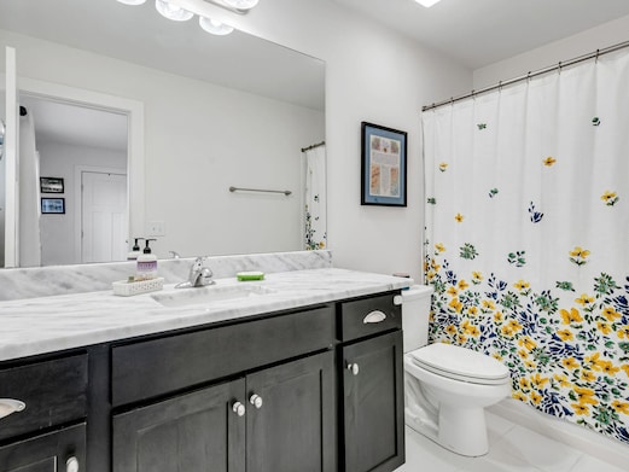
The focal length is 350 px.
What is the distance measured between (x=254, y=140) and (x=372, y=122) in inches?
33.2

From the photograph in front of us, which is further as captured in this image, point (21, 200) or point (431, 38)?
point (431, 38)

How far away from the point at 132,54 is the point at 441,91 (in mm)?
2163

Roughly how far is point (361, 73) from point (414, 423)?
2.10 m

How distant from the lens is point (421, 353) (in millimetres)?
1923

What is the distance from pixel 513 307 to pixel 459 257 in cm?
42

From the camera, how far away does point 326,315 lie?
4.17 ft

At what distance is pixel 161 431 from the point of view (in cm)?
89

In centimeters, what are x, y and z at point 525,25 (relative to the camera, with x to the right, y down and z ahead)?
(137, -137, 235)

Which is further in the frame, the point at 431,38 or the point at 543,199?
the point at 431,38

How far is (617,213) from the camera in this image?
171cm

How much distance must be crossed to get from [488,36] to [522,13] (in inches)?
10.8

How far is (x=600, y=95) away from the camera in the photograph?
1770 mm

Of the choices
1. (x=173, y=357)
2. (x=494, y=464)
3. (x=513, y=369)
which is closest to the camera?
(x=173, y=357)

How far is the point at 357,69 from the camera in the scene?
2.14m

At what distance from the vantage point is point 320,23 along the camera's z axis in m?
1.98

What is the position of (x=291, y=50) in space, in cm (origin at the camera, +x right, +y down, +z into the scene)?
(-13, -98, 185)

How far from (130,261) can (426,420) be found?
5.86 ft

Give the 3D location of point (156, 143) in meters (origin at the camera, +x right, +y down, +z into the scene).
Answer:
(-0.68, -0.40, 1.46)

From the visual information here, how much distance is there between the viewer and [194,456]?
941mm

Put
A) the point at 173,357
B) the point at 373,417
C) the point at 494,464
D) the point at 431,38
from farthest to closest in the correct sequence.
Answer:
the point at 431,38, the point at 494,464, the point at 373,417, the point at 173,357

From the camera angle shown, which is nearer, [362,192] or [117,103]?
[117,103]

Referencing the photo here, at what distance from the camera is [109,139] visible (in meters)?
1.35
